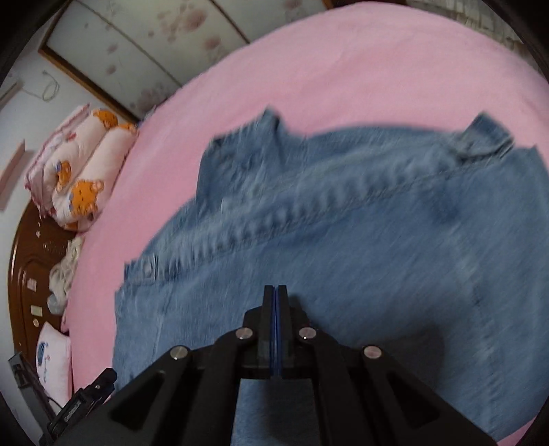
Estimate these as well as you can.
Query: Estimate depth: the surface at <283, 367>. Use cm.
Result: 6.3
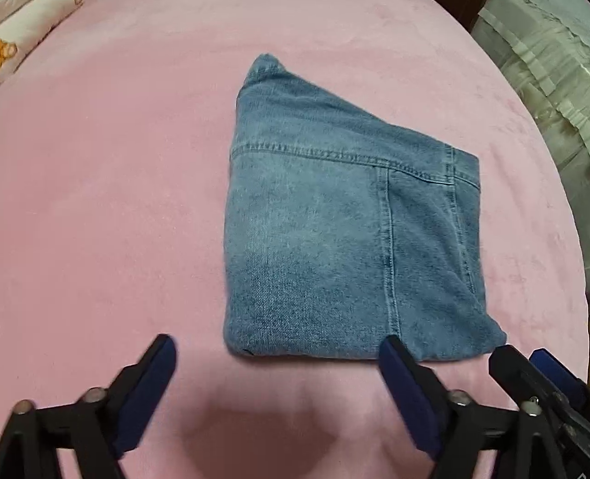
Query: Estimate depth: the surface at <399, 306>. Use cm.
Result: 26.8
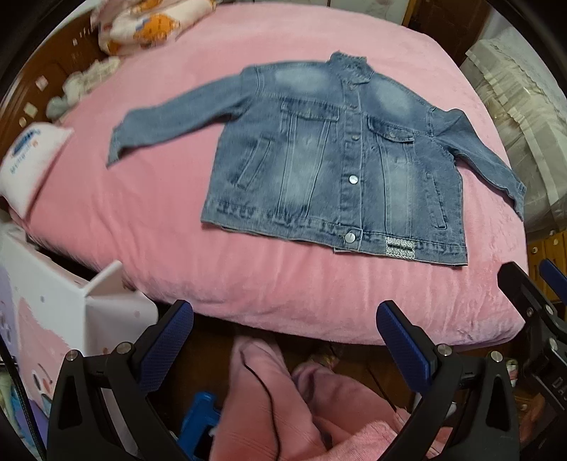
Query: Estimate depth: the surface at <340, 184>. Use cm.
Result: 38.0
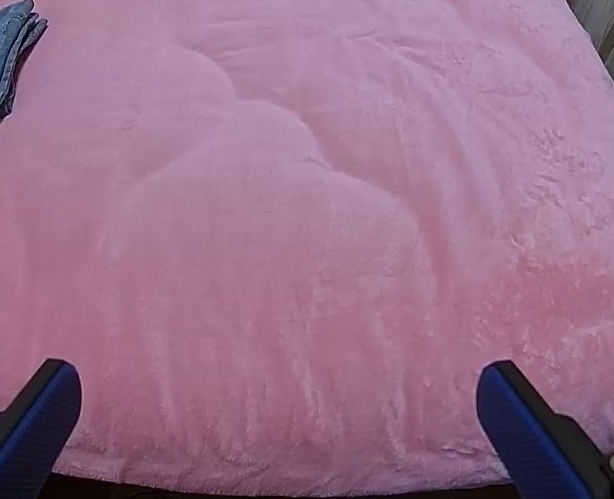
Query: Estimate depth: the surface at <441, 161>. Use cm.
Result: 49.8
